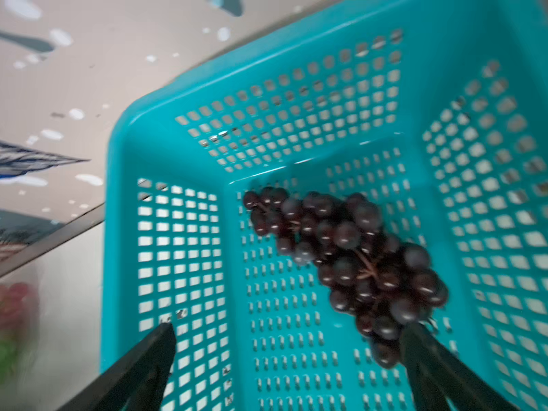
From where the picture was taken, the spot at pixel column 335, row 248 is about 16.6 cm away.
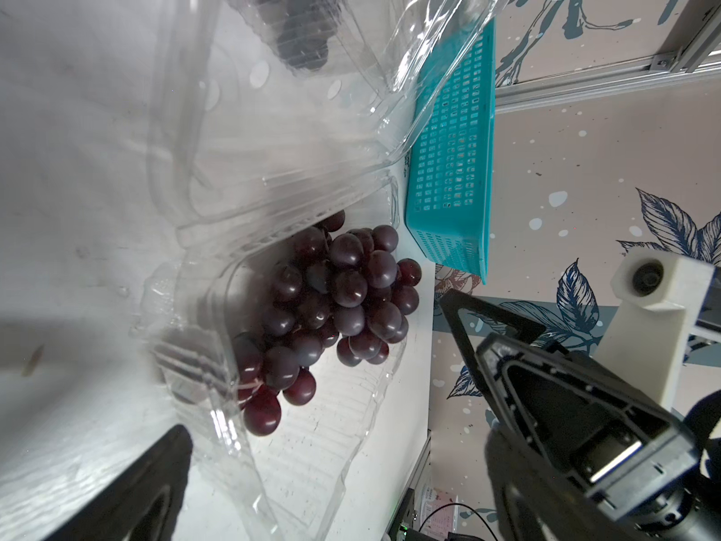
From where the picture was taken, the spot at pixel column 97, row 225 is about 9.4 cm away.
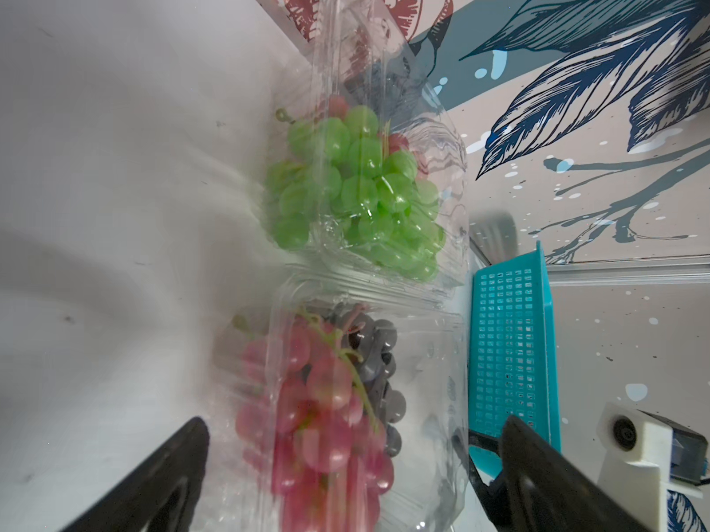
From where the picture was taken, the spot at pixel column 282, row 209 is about 15.3 cm away.
